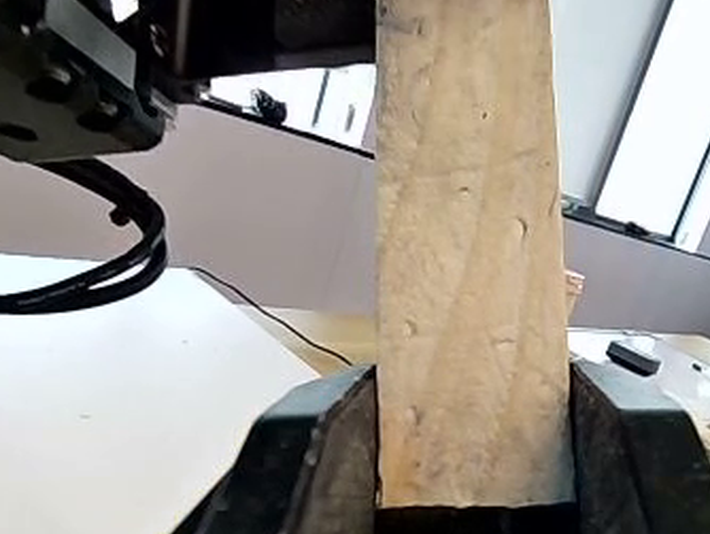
Q: How far does the surface at (430, 473) sit from the surface at (394, 198)?
Options: 42 mm | 23 mm
A: 42 mm
Q: What depth does the camera see the surface at (458, 81) at?
Options: 104 mm | 157 mm
A: 104 mm
Q: How much distance separates the camera from the surface at (394, 198)?
Options: 245 mm | 157 mm | 101 mm | 65 mm
A: 101 mm
Q: Estimate the camera's range to the surface at (513, 375).
Options: 36 mm | 89 mm | 57 mm | 140 mm
A: 89 mm
Q: Please report the distance between the lens and the surface at (383, 464).
Options: 88 mm | 45 mm
A: 88 mm
Q: From the surface at (513, 375), how far is the surface at (383, 464)?
Options: 22 mm | 40 mm
A: 22 mm
Q: the depth at the surface at (430, 473)?
Options: 87 mm | 40 mm
A: 87 mm
